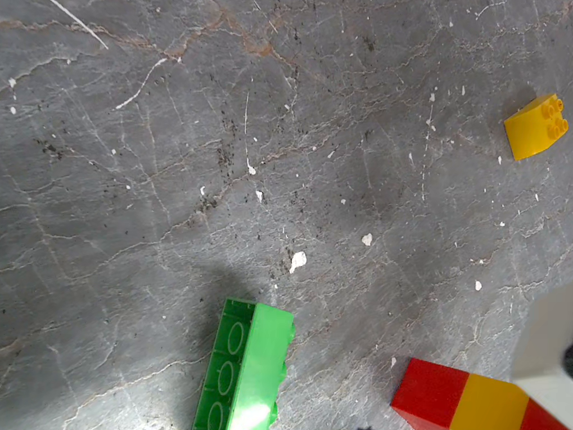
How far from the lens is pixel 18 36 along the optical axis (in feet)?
0.457

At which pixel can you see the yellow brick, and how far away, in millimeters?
(534, 125), 312 millimeters

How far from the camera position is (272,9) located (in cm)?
20.6

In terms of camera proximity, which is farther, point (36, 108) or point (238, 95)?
point (238, 95)

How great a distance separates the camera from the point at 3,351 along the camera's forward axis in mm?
124

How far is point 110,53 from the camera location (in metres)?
0.157

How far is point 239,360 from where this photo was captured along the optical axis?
5.85 inches

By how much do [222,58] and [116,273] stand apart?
0.107 m

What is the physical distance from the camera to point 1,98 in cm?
13.4

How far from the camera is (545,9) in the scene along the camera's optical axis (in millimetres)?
374

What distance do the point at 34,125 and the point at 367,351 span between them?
0.635 ft

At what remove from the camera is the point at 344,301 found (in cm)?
21.1

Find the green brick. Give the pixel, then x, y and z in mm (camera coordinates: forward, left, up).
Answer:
(243,392), at (140, 17, -64)

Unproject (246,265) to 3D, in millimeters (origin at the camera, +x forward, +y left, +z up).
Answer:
(180, 20, -23)

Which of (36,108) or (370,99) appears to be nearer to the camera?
(36,108)

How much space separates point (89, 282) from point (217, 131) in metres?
0.085

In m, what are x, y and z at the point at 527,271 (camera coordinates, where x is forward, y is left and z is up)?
(0.319, -0.193, -0.044)

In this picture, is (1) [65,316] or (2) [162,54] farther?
(2) [162,54]

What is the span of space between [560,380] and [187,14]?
18.8cm
